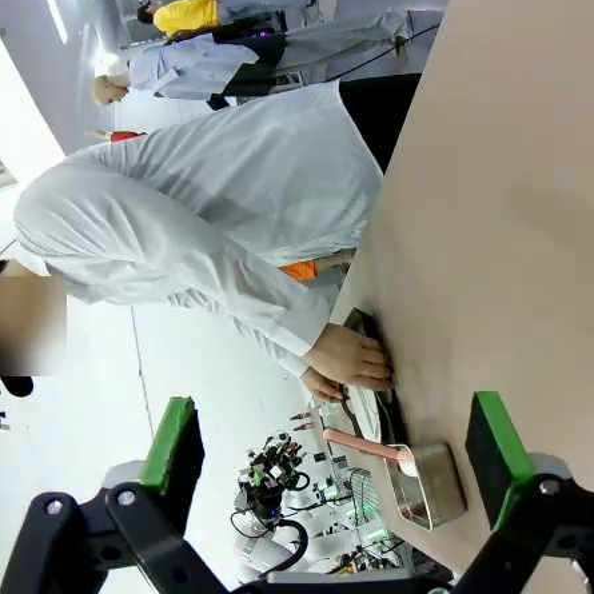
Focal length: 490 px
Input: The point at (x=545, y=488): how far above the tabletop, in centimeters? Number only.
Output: 16.8
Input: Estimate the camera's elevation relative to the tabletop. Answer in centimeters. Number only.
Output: 22.0
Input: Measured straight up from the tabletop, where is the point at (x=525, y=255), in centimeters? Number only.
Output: 0.0
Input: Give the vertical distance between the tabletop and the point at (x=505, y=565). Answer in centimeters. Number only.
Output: 18.7
